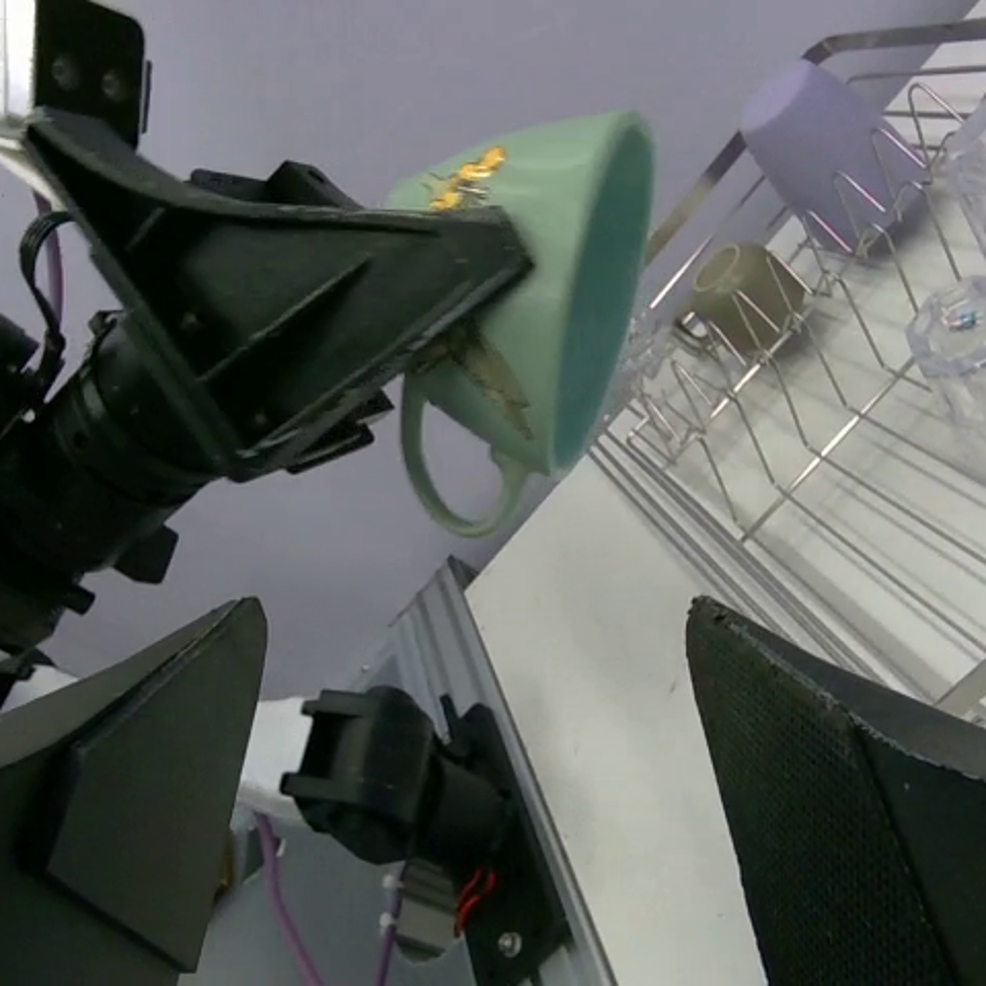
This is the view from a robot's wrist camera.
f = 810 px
- In a camera frame with z pointing forward, is the z-offset from the tall mint-green cup seen at (524,374) to the beige cup seen at (746,296) positive or negative?
[A] positive [B] negative
- A
- Panning which way, right or left, would be sensible if you want the beige cup seen at (746,296) centred in the shot?
[A] left [B] right
- B
- Applying a synthetic depth-of-field filter focused right near the lens, which would lose less detail, the tall mint-green cup seen at (524,374) or the beige cup seen at (746,296)?
[A] the tall mint-green cup [B] the beige cup
- A
- If crop_x is updated from the tall mint-green cup seen at (524,374)'s center x to the beige cup seen at (746,296)'s center x, does the crop move toward the left or right?
[A] left [B] right
- B
